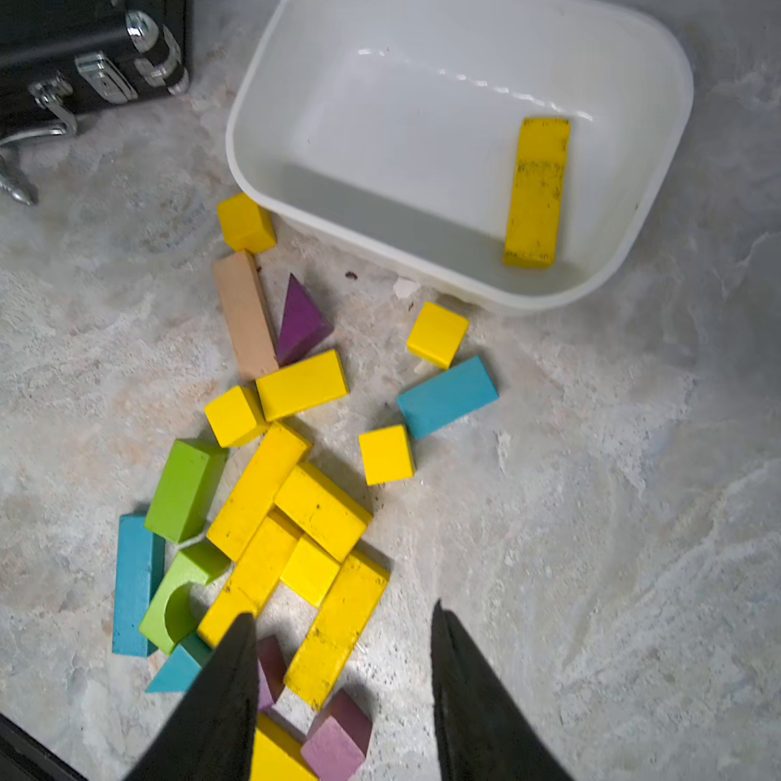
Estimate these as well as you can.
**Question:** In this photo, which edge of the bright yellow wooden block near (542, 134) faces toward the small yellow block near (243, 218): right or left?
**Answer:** Left.

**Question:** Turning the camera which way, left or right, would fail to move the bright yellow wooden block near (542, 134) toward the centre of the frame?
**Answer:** Left.

